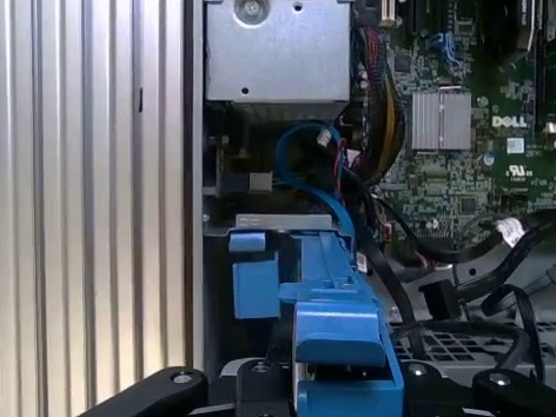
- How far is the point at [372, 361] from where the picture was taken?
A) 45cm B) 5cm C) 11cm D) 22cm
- C
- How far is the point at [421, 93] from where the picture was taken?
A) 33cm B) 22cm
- A
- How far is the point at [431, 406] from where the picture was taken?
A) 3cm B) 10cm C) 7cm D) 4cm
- B
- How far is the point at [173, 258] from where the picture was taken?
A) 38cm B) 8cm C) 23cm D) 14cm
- A
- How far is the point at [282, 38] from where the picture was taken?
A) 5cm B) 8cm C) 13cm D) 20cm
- D
